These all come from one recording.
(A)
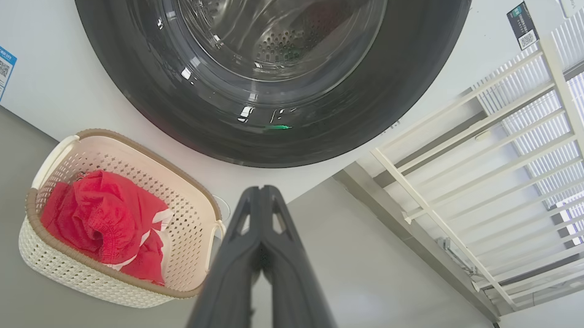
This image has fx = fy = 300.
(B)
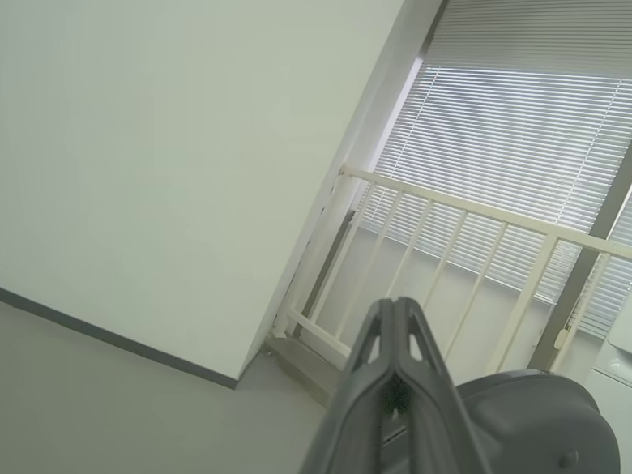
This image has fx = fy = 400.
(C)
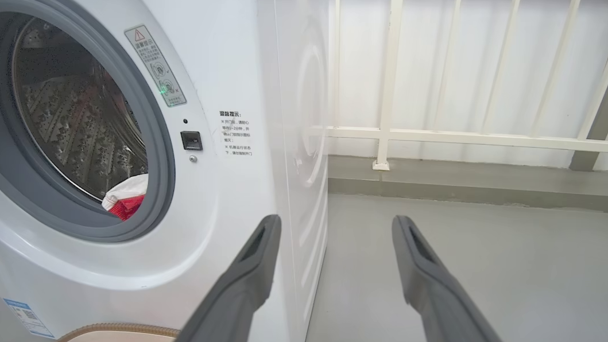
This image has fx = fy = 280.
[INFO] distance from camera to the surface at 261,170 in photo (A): 55.5 cm
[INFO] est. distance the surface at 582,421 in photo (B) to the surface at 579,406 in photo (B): 1.0 cm
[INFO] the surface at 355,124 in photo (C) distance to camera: 118.6 cm
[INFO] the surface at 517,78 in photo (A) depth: 144.8 cm
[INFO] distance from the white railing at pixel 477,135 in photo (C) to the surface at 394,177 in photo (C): 35.3 cm
